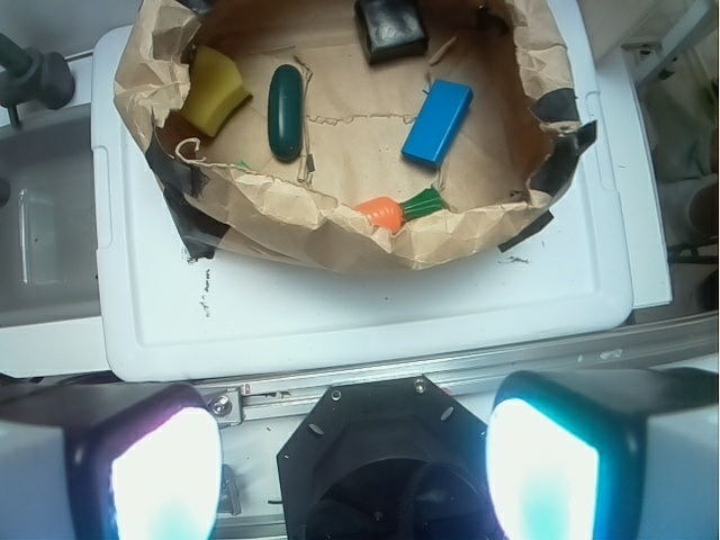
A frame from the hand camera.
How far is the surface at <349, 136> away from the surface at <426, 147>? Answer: It's about 59 millimetres.
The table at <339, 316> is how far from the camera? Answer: I'd say 276 millimetres.
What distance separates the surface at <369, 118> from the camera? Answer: It's roughly 283 millimetres from the lens.
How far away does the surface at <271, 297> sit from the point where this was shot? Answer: Roughly 278 millimetres from the viewpoint.
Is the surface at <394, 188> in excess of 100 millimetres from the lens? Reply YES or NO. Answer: YES.
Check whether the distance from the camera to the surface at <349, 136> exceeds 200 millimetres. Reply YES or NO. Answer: YES.
